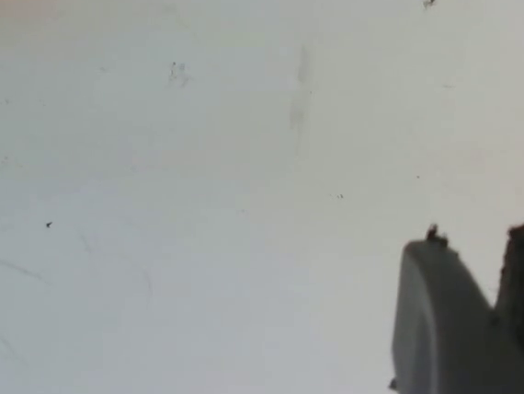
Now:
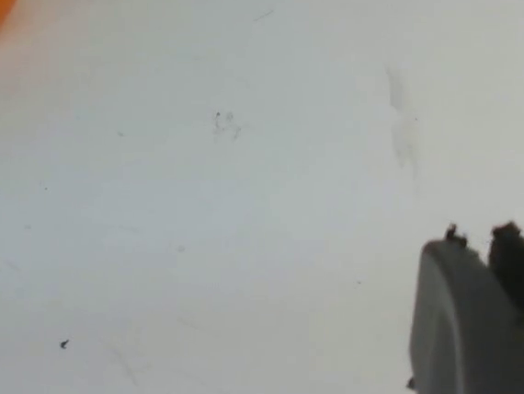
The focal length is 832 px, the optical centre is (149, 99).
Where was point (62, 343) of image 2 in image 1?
[47, 224]
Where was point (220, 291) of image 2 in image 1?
[153, 204]
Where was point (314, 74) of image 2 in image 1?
[250, 40]
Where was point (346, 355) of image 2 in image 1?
[223, 259]
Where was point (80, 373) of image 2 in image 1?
[56, 246]
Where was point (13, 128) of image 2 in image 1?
[23, 49]
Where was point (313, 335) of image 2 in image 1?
[206, 243]
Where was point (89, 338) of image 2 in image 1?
[64, 223]
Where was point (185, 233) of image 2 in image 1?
[136, 157]
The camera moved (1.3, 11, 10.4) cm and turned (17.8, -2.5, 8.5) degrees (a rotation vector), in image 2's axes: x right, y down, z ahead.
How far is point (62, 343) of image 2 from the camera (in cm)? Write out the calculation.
In image 1: (47, 224)
Lens distortion: small
Without the rotation = (47, 224) rotated by (-17.8, 2.5, -8.5) degrees = (117, 522)
Parallax in y = 522 − 343 = 179 px
Pixels from centre = 522 − 99 = 423 px
Depth = (focal length × move down − pixels from centre × move ahead) / parallax = (832 × 11 − 423 × 10.4) / 179 = (9152 − 4399.2) / 179 = 4752.8 / 179 = 26.6 cm
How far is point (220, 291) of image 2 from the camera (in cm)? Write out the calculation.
In image 1: (153, 204)
Lens distortion: small
Without the rotation = (153, 204) rotated by (-17.8, 2.5, -8.5) degrees = (229, 481)
Parallax in y = 481 − 291 = 190 px
Pixels from centre = 481 − 99 = 382 px
Depth = (focal length × move down − pixels from centre × move ahead) / parallax = (832 × 11 − 382 × 10.4) / 190 = (9152 − 3972.8) / 190 = 5179.2 / 190 = 27.3 cm
